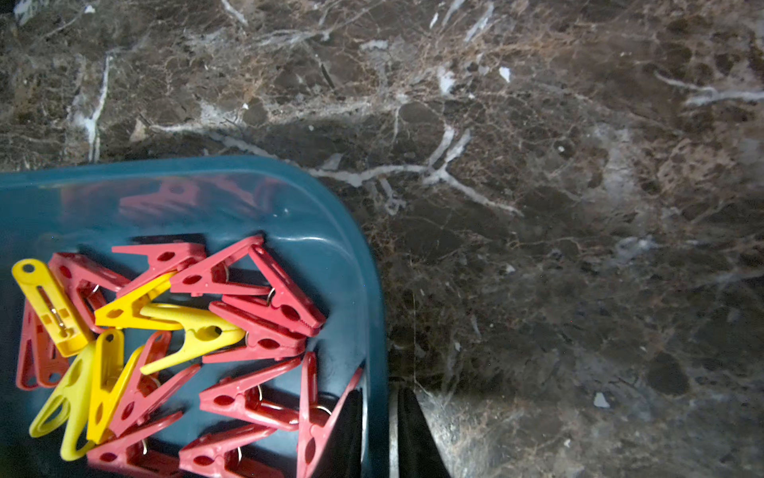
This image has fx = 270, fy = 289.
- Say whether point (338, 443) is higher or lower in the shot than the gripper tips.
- lower
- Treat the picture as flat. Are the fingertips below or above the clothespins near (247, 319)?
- below
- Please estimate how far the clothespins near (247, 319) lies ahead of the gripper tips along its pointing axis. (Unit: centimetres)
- around 4 cm
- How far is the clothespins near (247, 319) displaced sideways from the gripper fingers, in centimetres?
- 7 cm left
